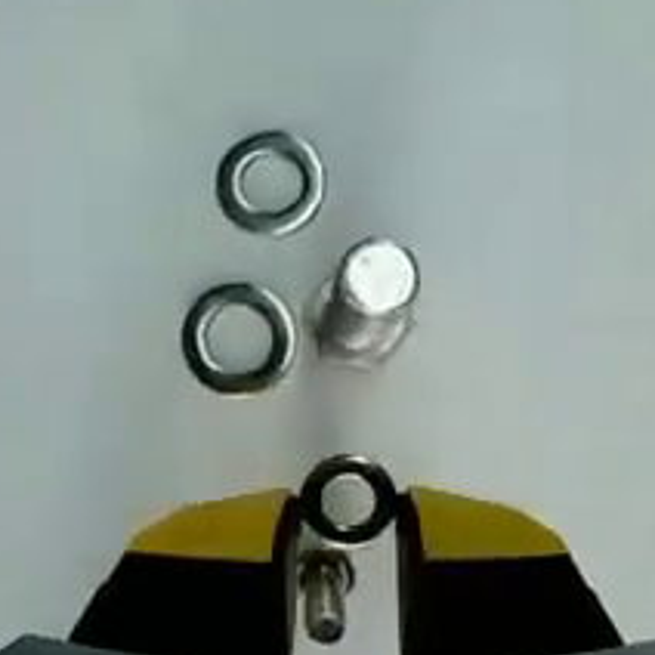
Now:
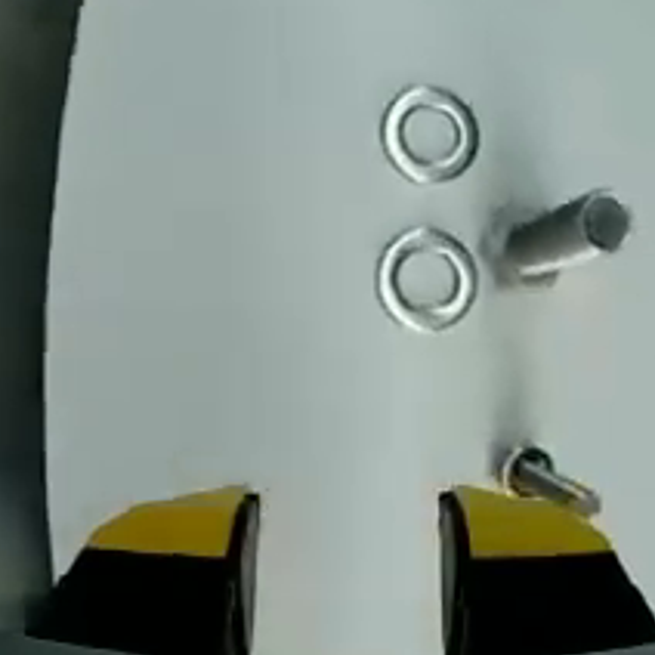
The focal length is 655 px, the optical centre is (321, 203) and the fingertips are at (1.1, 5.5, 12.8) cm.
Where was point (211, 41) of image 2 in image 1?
[71, 82]
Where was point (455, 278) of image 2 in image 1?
[271, 339]
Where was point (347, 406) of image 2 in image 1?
[136, 463]
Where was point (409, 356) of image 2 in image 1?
[211, 422]
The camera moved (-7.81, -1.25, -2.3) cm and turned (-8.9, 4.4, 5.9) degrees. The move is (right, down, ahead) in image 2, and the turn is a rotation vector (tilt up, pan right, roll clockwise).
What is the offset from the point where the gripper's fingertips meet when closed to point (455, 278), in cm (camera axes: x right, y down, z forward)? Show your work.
Match in image 1: (271, 339)
Lens distortion: small
Without the rotation = (271, 339) rotated by (8.9, -4.4, -5.9) degrees = (230, 243)
Parallax in x = 230 − 455 = -225 px
Pixels from centre = 230 − 321 = -91 px
Depth = (focal length × move right − pixels from centre × move ahead) ÷ parallax = (655 × (-7.81) − (-91) × (-2.3)) ÷ (-225) = (-5115.55 − 209.3) ÷ (-225) = -5324.85 ÷ (-225) = 23.7 cm
Right of the camera = (x − centre x) × depth ÷ focal length = (455 − 321) × 23.7 ÷ 655 = 4.8 cm
Down from the camera = (y − centre y) × depth ÷ focal length = (278 − 203) × 23.7 ÷ 655 = 2.7 cm
From the fingertips = (right, down, depth) − fingertips = (4.8, 2.7, 23.7) − (1.1, 5.5, 12.8) = (3.7, -2.8, 10.9) cm
Between the fingers? no
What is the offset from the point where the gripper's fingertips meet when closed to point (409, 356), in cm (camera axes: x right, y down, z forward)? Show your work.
Match in image 1: (211, 422)
Lens distortion: small
Without the rotation = (211, 422) rotated by (8.9, -4.4, -5.9) degrees = (182, 328)
Parallax in x = 182 − 409 = -227 px
Pixels from centre = 182 − 321 = -139 px
Depth = (focal length × move right − pixels from centre × move ahead) ÷ parallax = (655 × (-7.81) − (-139) × (-2.3)) ÷ (-227) = (-5115.55 − 319.7) ÷ (-227) = -5435.25 ÷ (-227) = 23.9 cm
Right of the camera ≈ 3.3 cm
Down from the camera ≈ 5.8 cm
From the fingertips = (right, down, depth) − fingertips = (3.3, 5.8, 23.9) − (1.1, 5.5, 12.8) = (2.2, 0.3, 11.1) cm
Between the fingers? no
